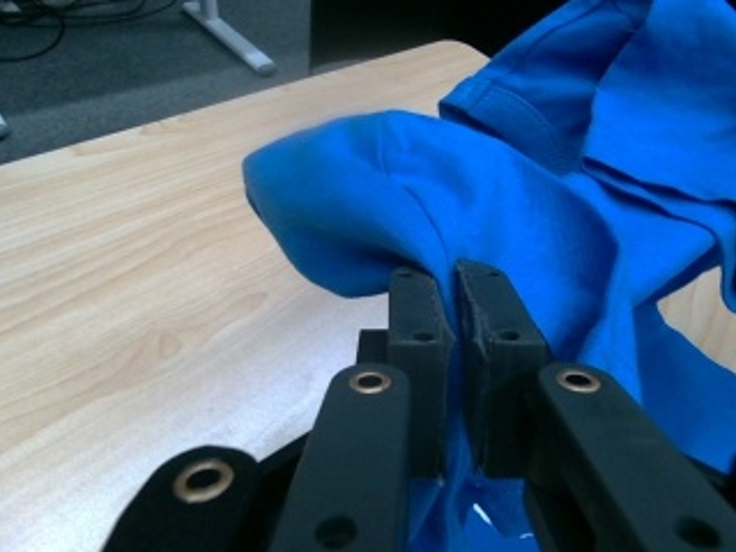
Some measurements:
Estimate the distance between the camera and the point at x=313, y=189. A rough figure will do. Reply in plain English.
=> Roughly 0.12 m from the viewpoint.
depth from camera for the point at x=143, y=325
A rough figure will do. Reply in plain English.
=> Approximately 0.27 m.
What's the camera's distance to the point at x=169, y=302? A rough figure will do. Reply in plain English.
=> Roughly 0.28 m.
